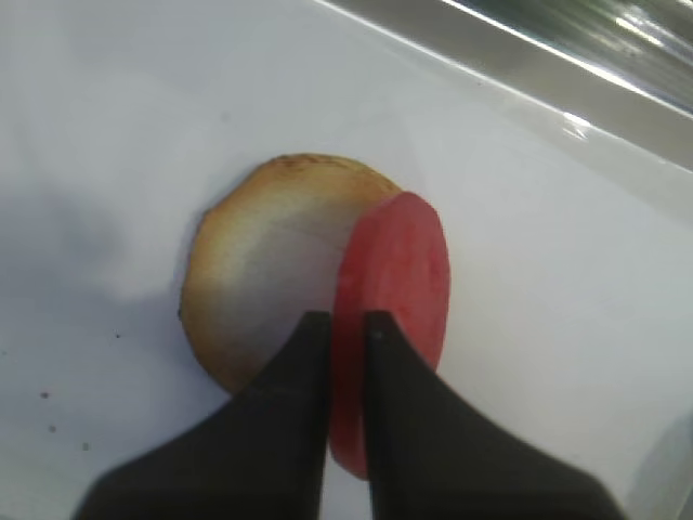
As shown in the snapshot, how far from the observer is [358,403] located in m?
0.117

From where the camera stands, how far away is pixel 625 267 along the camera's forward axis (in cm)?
20.7

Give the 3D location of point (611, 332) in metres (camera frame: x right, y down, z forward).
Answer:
(0.102, 0.035, 0.208)

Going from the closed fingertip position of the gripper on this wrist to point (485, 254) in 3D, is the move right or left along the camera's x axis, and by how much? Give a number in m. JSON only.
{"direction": "right", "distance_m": 0.053}

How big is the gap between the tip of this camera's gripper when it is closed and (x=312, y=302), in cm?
5.6

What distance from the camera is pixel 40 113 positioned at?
0.621 ft

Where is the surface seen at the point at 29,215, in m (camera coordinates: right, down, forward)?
(-0.115, -0.010, 0.192)

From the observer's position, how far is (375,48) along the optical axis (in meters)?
0.197

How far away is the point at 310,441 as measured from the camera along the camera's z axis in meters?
0.072

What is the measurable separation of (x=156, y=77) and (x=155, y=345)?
3.84 inches

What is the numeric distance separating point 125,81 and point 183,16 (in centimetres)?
3.1

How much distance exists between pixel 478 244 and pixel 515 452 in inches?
5.69

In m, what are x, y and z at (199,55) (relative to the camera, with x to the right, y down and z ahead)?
(-0.054, -0.068, 0.192)

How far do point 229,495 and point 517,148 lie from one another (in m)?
0.179

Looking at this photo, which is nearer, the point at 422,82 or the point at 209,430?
the point at 209,430

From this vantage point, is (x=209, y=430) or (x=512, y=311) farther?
(x=512, y=311)

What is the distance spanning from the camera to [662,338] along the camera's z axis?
210 mm

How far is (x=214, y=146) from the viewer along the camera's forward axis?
7.63 inches

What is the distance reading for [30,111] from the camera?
18.9 cm

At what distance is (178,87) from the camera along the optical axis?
0.192 metres

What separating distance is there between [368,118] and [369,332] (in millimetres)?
112

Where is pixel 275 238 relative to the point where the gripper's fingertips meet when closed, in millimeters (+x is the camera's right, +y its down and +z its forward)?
(-25, -27, 56)

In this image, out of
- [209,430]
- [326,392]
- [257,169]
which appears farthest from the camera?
[257,169]

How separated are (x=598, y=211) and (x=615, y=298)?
0.114 ft

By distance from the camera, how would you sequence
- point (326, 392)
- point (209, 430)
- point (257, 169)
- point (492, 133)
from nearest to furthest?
point (209, 430) → point (326, 392) → point (257, 169) → point (492, 133)

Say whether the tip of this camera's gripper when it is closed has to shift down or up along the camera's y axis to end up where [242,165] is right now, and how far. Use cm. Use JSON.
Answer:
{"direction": "up", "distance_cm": 5.4}

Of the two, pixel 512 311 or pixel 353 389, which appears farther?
pixel 512 311
